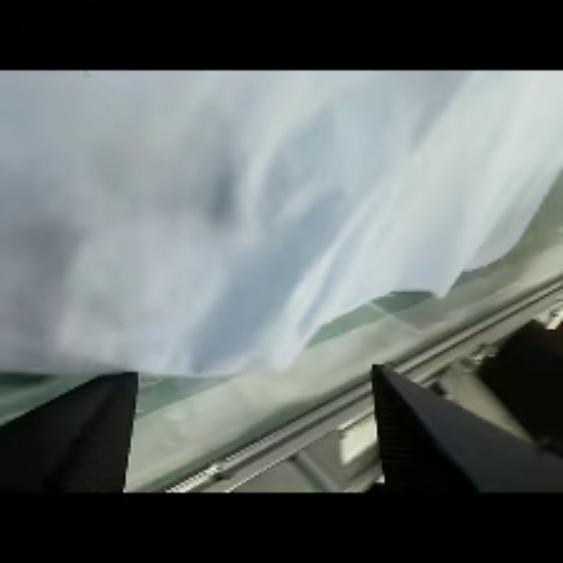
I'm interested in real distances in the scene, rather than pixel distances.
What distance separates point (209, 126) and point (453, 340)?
333 mm

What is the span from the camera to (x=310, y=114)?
0.573 ft

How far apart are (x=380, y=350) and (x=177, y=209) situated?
0.696 feet

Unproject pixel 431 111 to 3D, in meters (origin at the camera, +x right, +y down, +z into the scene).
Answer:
(0.061, -0.065, 0.220)

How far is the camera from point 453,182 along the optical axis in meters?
0.272

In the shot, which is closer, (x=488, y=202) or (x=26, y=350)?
(x=26, y=350)

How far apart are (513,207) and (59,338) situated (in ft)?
0.928

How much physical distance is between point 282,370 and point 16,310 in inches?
5.75

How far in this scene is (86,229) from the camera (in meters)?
0.143

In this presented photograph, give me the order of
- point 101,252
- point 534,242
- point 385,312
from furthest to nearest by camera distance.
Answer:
1. point 534,242
2. point 385,312
3. point 101,252

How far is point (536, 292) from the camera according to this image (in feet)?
1.744

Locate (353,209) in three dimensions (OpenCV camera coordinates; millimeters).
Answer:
(33, -30, 222)

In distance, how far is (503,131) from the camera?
0.905ft

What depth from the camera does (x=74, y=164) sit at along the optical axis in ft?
0.427

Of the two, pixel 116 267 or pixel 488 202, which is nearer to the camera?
pixel 116 267

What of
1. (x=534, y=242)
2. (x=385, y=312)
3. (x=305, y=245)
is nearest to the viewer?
(x=305, y=245)

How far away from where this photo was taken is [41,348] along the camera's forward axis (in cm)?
15.7

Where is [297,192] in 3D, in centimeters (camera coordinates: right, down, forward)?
(1.1, -3.2, 19.5)

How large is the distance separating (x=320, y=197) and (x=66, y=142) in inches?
3.96

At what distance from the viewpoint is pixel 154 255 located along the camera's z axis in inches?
6.52

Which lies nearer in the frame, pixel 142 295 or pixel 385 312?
pixel 142 295

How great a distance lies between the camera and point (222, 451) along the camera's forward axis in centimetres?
27.7

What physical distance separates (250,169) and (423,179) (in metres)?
0.107
